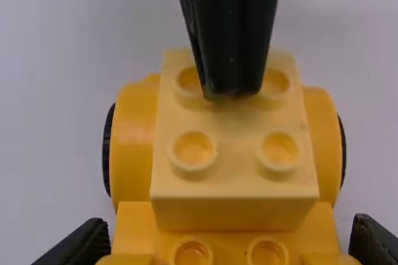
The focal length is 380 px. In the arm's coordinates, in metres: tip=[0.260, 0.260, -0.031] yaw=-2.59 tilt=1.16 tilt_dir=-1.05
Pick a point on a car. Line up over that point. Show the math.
Car: at (135, 142)
Going straight down, the gripper lands at: (228, 238)
Error right in the picture ~ -0.022 m
Error up in the picture ~ 0.015 m
Picture right, in the arm's axes = (cos(yaw), sin(yaw)) = (cos(-2.59), sin(-2.59)) = (-0.852, -0.524)
Picture up, in the arm's axes = (-sin(yaw), cos(yaw)) = (0.524, -0.852)
Move = error right * picture right + error up * picture up = -0.022 * (-0.852, -0.524) + 0.015 * (0.524, -0.852) = (0.027, -0.001) m
Goal = tip + move = (0.260, 0.260) + (0.027, -0.001) = (0.287, 0.259) m
Length of the move = sqrt(0.027**2 + (-0.001)**2) = 0.027 m
Already lined up (within 0.02 m)? 0.027 >= 0.02, so no
